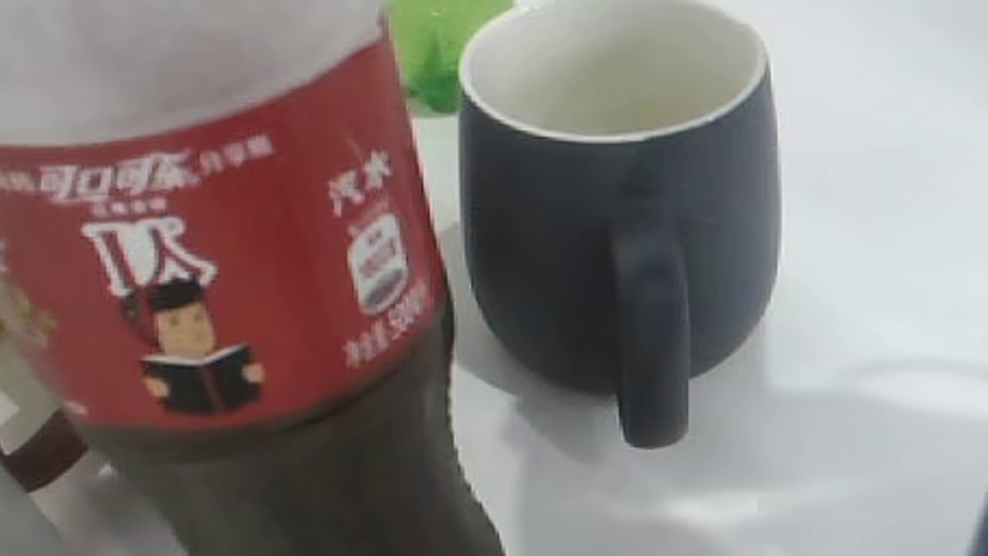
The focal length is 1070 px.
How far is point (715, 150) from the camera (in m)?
0.242
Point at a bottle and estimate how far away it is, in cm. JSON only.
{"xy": [172, 172], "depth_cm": 11.5}
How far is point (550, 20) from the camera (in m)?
0.286
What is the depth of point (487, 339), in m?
0.316
